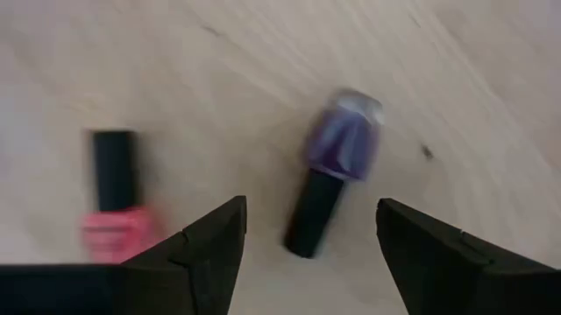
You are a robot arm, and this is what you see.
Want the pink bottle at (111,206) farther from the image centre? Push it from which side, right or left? right
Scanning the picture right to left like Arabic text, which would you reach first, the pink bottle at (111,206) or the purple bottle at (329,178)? the purple bottle
